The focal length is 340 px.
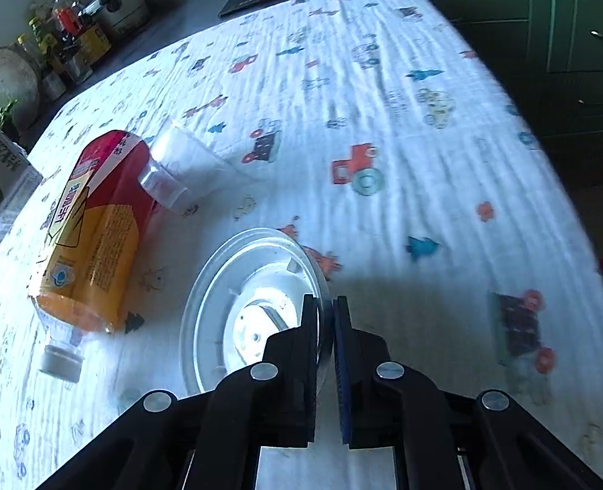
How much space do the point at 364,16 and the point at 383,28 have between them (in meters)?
0.055

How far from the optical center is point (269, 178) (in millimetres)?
232

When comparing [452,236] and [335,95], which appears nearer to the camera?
[452,236]

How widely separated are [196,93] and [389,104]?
229 mm

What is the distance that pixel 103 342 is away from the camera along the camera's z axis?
0.662 feet

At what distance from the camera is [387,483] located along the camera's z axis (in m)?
0.115

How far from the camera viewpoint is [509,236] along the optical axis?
0.155 meters

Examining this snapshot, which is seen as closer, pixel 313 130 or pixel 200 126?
pixel 313 130

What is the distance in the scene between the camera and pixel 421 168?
19.7 centimetres

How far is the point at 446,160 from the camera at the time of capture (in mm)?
194

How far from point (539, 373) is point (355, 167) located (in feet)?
0.528

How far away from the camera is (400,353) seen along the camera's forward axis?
14.5 centimetres

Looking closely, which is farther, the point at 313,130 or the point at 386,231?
the point at 313,130

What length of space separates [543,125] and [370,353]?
3.009 ft

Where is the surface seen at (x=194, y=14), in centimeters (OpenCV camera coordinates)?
(-28.0, -57.4, 68.8)

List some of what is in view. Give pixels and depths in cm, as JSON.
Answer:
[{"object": "cloth-covered counter", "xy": [432, 187], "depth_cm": 18.6}, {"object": "round white plastic lid", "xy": [232, 309], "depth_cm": 16.1}]

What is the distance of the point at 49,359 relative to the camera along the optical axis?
0.151 metres

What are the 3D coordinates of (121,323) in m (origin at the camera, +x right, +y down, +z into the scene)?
(-0.122, 0.055, 0.206)
